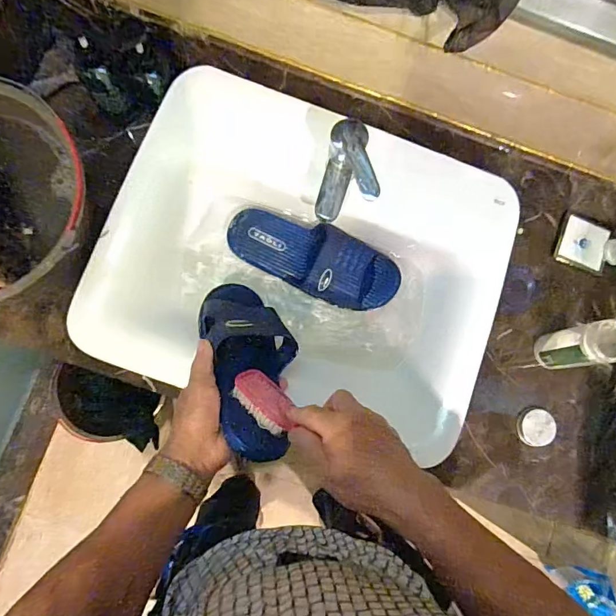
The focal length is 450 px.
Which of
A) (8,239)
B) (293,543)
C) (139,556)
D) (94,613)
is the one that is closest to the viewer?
(94,613)

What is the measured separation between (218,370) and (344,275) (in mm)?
247

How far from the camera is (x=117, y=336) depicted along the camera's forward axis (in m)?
0.638

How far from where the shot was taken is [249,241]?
69.9 cm

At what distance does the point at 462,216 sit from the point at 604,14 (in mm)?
283

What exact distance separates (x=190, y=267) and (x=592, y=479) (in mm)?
712

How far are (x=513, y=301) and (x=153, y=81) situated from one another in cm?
67.8

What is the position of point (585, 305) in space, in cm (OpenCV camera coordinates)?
(48.2, -0.4, 75.4)

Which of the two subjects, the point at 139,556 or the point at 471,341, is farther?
the point at 471,341

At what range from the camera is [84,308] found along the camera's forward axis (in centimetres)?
62.2

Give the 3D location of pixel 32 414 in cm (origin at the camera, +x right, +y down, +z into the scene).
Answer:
(-81.3, 31.8, 134.9)

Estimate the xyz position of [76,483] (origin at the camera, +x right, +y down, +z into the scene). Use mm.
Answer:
(-749, 570, 1460)

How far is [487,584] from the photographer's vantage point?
0.353 metres

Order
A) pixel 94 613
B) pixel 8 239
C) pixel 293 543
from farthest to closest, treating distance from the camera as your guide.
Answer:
pixel 8 239, pixel 293 543, pixel 94 613

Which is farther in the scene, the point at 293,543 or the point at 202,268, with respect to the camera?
the point at 202,268

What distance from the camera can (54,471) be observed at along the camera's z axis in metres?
1.429

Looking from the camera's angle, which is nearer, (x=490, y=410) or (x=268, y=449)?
(x=268, y=449)

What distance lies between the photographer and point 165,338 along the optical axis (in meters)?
0.673

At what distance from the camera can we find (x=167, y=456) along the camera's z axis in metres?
0.449

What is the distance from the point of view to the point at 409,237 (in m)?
0.668

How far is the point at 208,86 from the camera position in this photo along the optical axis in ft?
2.214

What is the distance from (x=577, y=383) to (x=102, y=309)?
2.451 feet

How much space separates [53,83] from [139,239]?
405mm
